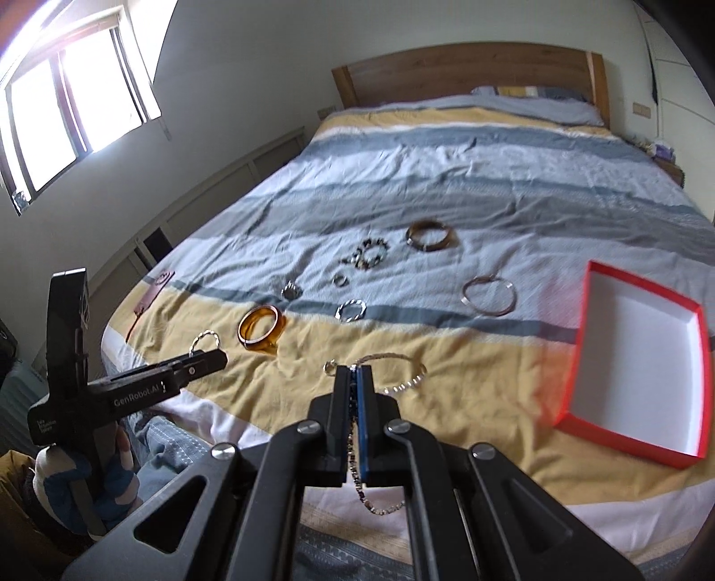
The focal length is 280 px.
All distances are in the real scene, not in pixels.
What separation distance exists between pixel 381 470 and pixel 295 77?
2407 mm

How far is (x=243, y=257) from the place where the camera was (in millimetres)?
563

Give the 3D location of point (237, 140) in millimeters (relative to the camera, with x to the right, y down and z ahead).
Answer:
(-766, -1057, 1465)

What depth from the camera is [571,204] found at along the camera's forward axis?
389 millimetres

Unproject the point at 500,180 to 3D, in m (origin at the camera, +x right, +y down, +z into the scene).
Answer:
(0.342, -0.281, 0.529)

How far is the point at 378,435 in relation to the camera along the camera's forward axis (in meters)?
0.078

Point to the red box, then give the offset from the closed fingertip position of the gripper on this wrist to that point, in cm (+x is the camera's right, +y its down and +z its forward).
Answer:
[581,330], offset (22.0, -0.8, 6.9)

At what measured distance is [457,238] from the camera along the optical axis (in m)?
0.406

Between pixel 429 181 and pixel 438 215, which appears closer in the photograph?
pixel 438 215

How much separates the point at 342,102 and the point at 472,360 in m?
2.102

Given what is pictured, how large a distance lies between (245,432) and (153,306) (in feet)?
1.547

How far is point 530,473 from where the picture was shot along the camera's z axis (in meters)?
0.162

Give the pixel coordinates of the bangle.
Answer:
(205, 339)

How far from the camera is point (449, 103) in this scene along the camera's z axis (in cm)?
112.9

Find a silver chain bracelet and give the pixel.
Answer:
(404, 384)

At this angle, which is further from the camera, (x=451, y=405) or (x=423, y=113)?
(x=423, y=113)

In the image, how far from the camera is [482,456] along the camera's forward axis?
0.208ft

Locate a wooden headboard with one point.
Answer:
(469, 71)

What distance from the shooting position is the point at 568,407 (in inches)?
6.37

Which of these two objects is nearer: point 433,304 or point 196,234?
point 433,304

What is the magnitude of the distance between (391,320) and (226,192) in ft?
5.275
